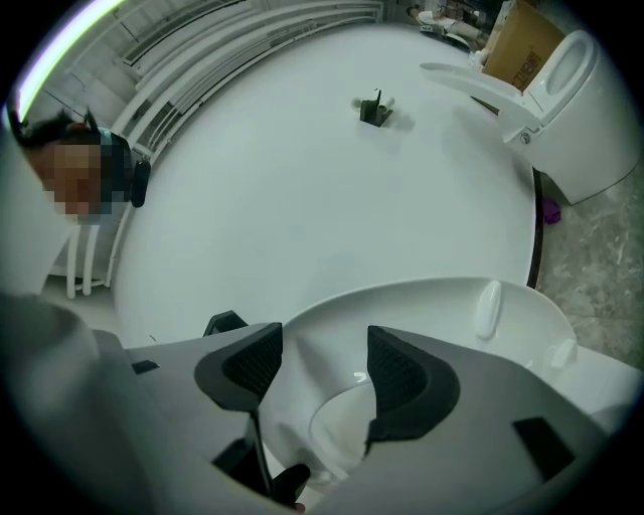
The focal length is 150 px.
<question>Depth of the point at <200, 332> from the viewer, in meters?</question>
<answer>Looks like 0.54 meters.</answer>
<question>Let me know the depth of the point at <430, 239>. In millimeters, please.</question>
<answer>The depth is 457 millimeters.</answer>
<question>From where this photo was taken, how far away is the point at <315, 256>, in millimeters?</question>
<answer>About 508 millimeters.</answer>
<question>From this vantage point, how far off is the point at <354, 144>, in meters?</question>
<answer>The depth is 0.56 meters.</answer>
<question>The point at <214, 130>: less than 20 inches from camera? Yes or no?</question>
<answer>No.</answer>
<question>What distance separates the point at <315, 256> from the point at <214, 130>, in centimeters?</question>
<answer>Just about 118 centimeters.</answer>
